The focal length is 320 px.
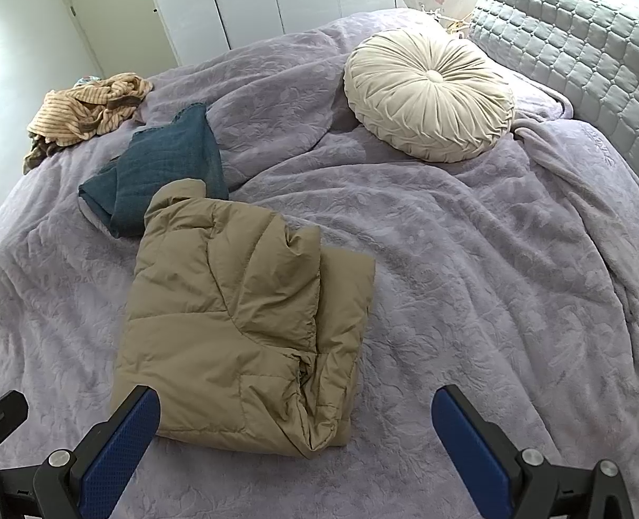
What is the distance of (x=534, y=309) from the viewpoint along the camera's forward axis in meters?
0.368

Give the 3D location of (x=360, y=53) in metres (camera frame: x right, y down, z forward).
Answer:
(0.091, -0.430, 0.575)

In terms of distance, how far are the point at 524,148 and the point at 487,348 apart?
1.289 ft

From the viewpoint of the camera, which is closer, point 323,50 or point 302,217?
point 302,217

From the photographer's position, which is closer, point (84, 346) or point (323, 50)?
point (84, 346)

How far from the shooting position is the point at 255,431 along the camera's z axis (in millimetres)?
250

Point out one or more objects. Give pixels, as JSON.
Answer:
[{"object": "grey quilted headboard", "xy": [630, 96]}]

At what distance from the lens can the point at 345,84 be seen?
23.98 inches

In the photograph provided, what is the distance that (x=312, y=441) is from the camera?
0.246 metres

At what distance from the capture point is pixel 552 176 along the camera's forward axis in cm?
43.3

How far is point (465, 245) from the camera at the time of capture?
46.2cm

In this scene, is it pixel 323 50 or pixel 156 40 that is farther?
pixel 156 40

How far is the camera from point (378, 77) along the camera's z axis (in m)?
0.544

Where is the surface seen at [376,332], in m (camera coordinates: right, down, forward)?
(0.072, 0.090, 0.395)

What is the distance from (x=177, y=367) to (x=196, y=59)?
2.236 meters

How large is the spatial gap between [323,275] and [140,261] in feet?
0.776

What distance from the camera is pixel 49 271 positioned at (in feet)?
1.505

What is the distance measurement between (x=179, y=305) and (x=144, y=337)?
53 mm
